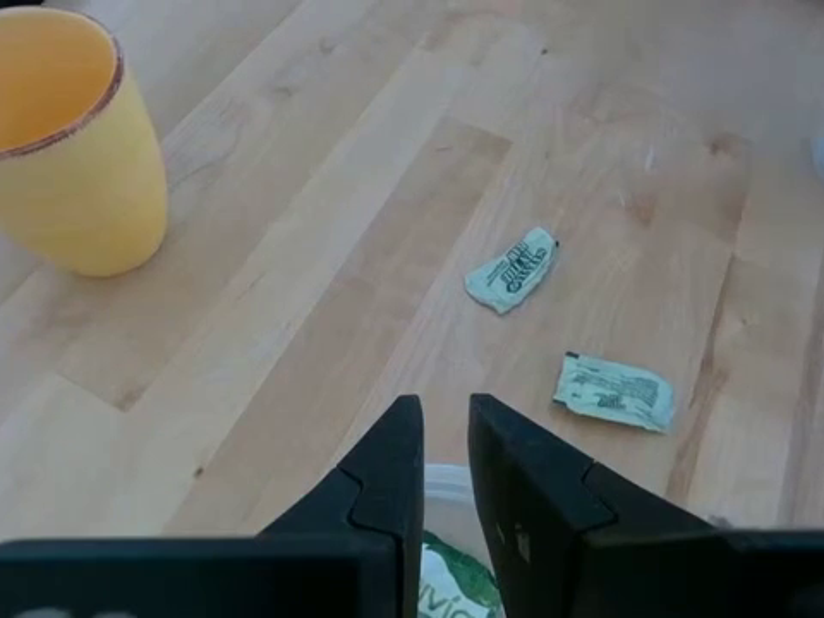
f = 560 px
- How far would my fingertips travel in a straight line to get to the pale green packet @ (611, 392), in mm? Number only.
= 180
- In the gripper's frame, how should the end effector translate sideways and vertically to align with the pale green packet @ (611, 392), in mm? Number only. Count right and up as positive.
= 95, -68
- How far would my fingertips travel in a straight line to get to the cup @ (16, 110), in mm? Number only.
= 248
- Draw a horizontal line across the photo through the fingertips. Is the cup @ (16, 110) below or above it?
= above
